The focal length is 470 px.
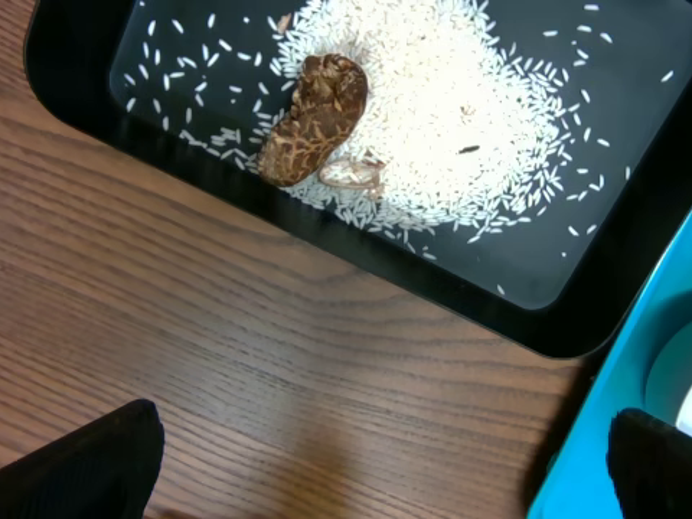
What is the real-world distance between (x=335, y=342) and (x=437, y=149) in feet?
0.376

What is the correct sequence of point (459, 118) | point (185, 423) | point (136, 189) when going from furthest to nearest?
point (185, 423) > point (136, 189) > point (459, 118)

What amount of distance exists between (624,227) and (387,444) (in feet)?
0.574

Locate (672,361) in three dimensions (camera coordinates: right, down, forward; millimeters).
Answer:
(166, 52, 222)

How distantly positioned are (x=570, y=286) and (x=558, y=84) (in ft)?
0.335

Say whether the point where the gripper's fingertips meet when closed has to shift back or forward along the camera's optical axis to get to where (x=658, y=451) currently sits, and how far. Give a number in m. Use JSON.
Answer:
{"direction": "back", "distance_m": 0.020}

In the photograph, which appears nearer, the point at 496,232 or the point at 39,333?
the point at 496,232

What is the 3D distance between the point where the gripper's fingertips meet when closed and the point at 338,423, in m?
0.182

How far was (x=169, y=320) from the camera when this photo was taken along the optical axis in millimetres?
257

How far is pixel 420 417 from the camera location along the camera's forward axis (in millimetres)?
264

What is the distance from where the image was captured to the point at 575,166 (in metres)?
0.224

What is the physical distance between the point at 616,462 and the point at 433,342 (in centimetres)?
16.5

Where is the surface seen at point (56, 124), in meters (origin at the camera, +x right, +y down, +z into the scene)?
(-0.138, -0.065, 0.237)

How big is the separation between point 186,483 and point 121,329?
0.099 m

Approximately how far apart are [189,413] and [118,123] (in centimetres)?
15.6

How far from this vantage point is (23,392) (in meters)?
0.271

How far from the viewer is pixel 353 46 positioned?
0.706 ft

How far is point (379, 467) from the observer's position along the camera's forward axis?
0.272 metres

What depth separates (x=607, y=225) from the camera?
229 millimetres

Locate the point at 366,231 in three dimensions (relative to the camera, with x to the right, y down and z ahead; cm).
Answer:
(1.1, -1.4, 23.8)

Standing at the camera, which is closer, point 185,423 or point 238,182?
point 238,182

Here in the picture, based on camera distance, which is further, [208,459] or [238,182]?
[208,459]

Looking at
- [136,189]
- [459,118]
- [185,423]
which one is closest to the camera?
[459,118]

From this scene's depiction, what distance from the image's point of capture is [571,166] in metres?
0.225

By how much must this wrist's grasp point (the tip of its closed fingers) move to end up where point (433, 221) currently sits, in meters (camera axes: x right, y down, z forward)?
(0.037, -0.053, 0.140)

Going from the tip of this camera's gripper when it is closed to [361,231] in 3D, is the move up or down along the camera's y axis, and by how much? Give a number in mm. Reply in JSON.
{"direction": "up", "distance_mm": 48}

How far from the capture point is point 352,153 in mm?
225
